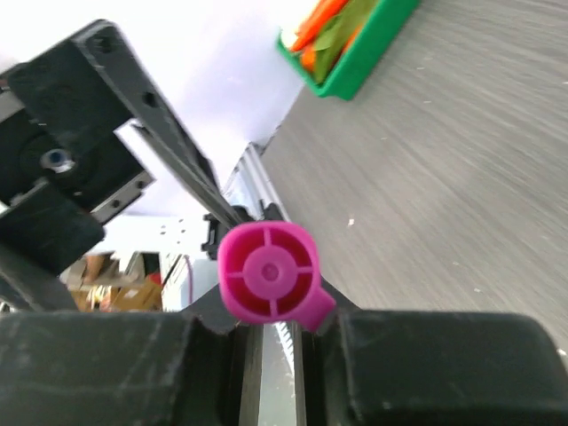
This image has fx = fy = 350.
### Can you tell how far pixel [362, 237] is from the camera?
0.477 m

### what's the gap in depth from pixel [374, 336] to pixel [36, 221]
0.165 m

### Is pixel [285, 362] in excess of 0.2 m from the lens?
Yes

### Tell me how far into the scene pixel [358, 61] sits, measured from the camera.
0.509 m

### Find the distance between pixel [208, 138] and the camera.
0.780 m

